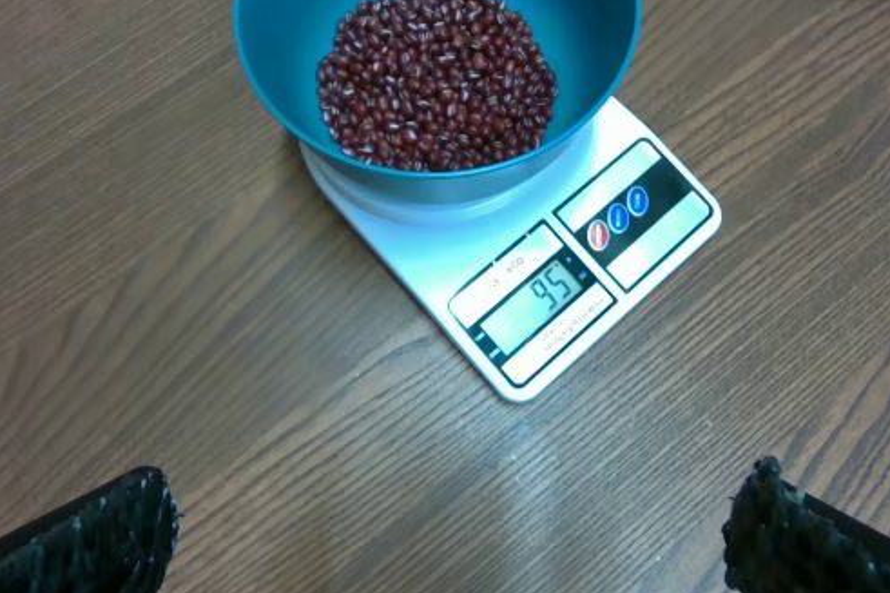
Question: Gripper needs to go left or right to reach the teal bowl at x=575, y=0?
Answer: right

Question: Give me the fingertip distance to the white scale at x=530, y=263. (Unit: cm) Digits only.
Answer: 20.5

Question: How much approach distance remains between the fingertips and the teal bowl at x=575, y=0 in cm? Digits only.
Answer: 24.6

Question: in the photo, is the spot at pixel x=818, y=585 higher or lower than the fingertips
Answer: lower

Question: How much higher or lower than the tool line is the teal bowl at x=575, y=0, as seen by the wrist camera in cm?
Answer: 7.5 up

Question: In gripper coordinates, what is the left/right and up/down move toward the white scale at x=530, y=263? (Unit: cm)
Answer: 3.3 right and 4.3 down

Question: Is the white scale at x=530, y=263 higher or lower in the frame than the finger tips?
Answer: higher

